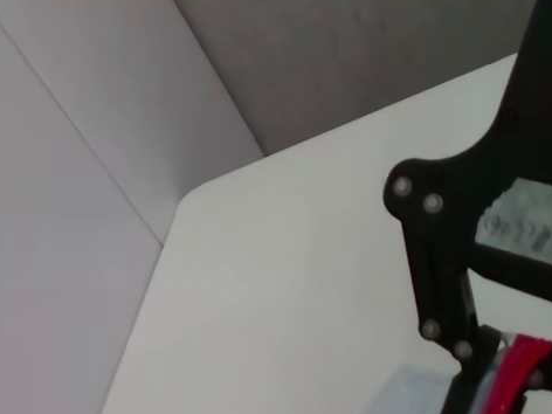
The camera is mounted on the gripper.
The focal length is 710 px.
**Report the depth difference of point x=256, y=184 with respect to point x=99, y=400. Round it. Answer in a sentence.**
Point x=256, y=184 sits 0.15 m further back.

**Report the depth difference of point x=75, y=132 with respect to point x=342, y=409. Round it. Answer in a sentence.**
Point x=75, y=132 sits 0.20 m further back.

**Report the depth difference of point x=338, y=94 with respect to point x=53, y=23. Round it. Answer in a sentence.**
Point x=338, y=94 sits 0.34 m further back.

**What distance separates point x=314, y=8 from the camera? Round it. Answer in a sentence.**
I'd say 0.91 m.

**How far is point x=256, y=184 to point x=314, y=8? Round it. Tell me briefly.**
Roughly 0.32 m.

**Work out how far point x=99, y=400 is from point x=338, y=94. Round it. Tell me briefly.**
About 0.58 m apart.

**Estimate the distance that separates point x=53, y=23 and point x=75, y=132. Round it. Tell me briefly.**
Just about 0.11 m.

